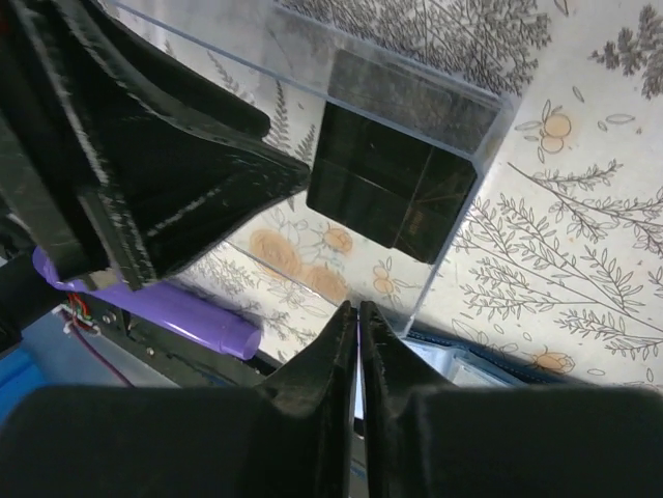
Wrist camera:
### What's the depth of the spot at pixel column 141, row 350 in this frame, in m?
0.500 meters.

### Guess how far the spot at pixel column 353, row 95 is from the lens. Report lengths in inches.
8.3 inches.

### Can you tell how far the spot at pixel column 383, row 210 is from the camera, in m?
0.225 meters.

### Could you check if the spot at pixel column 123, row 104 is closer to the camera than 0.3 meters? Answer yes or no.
Yes.

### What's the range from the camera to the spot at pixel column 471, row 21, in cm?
17.0 centimeters.

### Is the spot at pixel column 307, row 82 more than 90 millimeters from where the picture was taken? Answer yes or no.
Yes.

